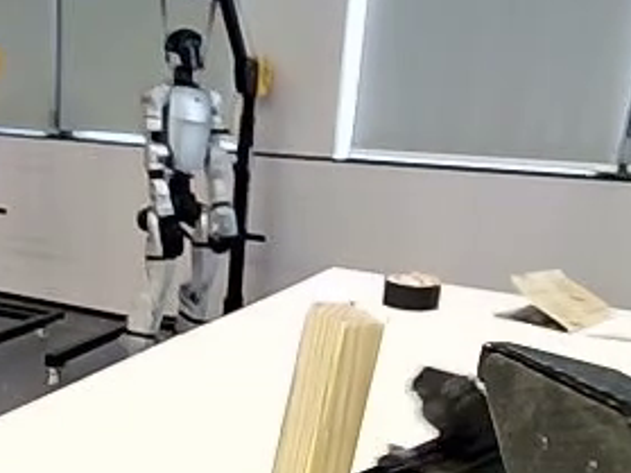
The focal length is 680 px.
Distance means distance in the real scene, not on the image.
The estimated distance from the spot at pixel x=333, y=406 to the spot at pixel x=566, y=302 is 45 inches.
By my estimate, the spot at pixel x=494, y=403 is 4 inches from the camera.
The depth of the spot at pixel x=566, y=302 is 48 inches.
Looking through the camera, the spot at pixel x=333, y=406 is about 6 inches away.
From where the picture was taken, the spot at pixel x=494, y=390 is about 4 inches away.
